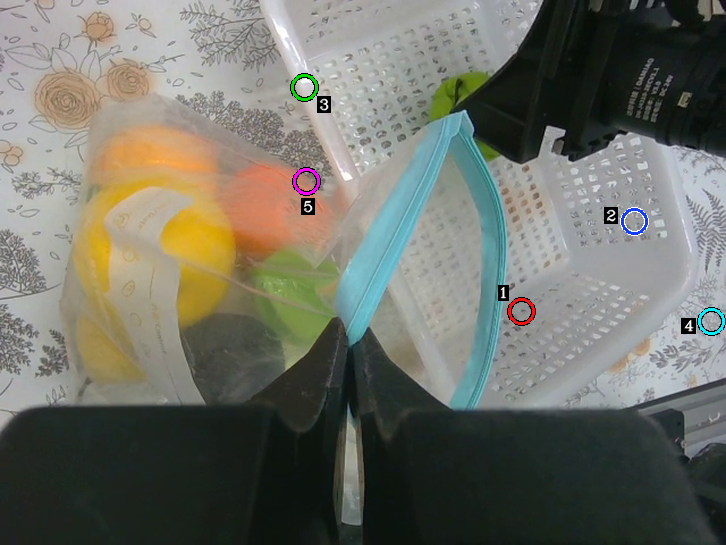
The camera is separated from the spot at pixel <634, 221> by 16.0 inches.
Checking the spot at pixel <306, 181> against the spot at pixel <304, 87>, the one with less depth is the spot at pixel <304, 87>.
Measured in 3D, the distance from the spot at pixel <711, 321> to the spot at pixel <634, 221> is 9.9 inches.
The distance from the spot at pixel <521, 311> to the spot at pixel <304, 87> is 11.4 inches.
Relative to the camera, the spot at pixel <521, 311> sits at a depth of 16.6 inches.
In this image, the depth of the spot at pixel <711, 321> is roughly 21.3 inches.
